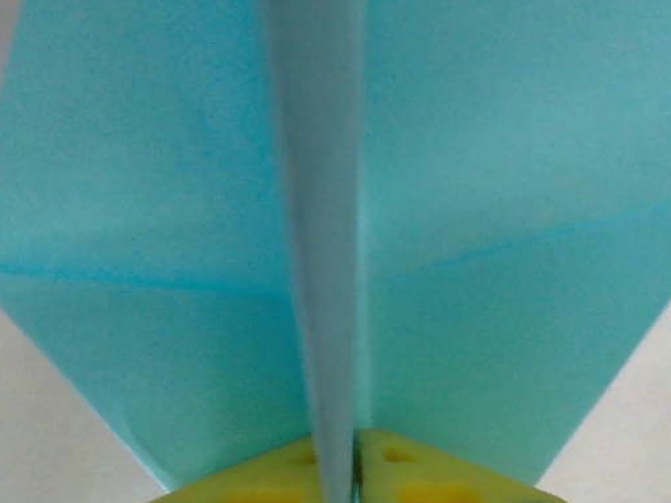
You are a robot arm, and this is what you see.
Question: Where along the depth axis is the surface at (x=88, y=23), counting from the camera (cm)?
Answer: 7.3 centimetres

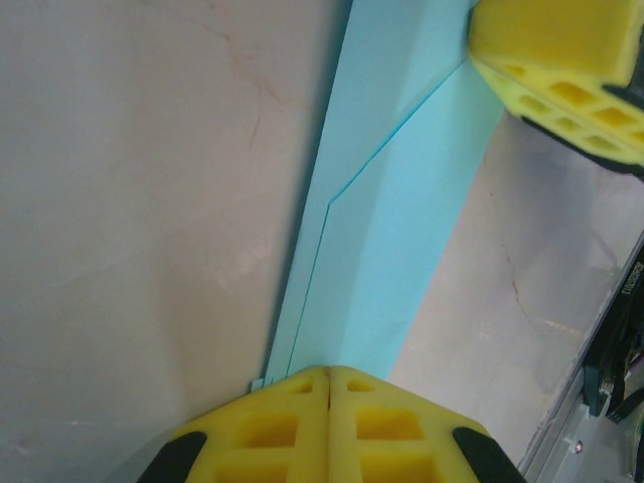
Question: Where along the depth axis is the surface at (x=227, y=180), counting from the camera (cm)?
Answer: 6.8 centimetres

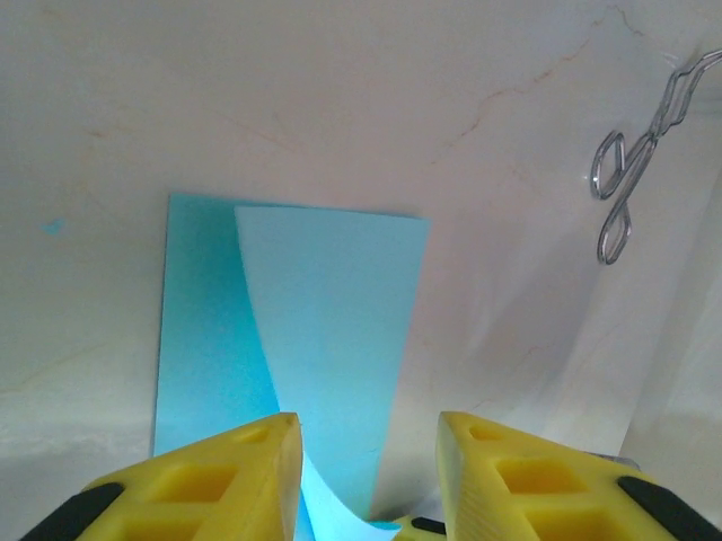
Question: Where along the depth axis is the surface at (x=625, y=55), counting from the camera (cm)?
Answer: 27.9 centimetres

